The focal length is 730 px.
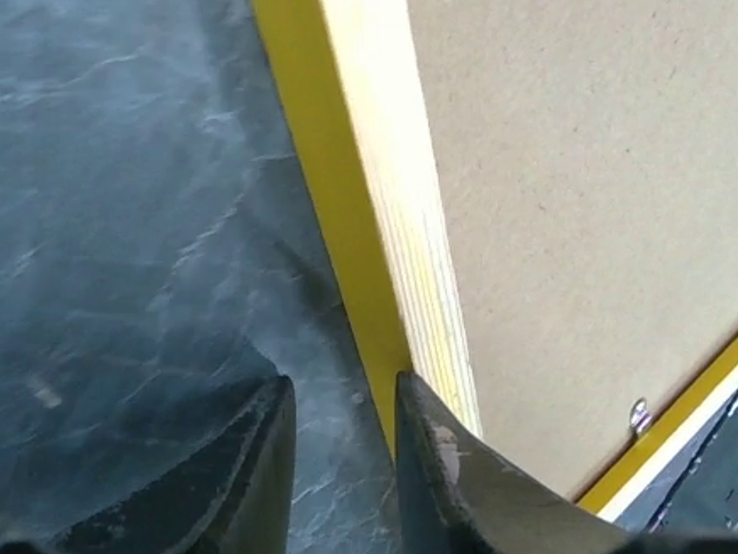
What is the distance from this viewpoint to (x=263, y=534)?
9.4cm

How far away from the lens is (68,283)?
0.366 ft

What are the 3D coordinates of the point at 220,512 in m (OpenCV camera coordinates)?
(-0.016, 0.025, 0.078)

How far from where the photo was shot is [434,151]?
0.489 ft

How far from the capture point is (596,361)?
226 millimetres

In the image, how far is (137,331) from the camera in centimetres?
12.3

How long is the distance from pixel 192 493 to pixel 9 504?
0.176 feet

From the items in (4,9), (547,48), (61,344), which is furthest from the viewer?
(547,48)

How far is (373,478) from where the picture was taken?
18.3cm

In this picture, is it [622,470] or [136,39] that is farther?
[622,470]

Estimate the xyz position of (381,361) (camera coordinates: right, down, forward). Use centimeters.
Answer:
(0.3, 1.8, 15.9)

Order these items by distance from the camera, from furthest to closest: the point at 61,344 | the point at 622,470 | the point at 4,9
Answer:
1. the point at 622,470
2. the point at 61,344
3. the point at 4,9

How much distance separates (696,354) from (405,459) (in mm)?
196

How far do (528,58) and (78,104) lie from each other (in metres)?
0.095

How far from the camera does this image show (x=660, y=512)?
34.2 cm

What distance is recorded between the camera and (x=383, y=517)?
19.3cm

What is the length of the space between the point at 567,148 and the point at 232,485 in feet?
0.409

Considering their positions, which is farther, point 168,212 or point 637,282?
point 637,282

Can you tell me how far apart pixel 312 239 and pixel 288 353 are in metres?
0.024

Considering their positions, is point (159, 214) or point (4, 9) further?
point (159, 214)

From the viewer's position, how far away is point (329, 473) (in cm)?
17.1

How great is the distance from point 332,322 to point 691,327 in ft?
0.538

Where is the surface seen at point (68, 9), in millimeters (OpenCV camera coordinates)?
(-40, -36, 98)
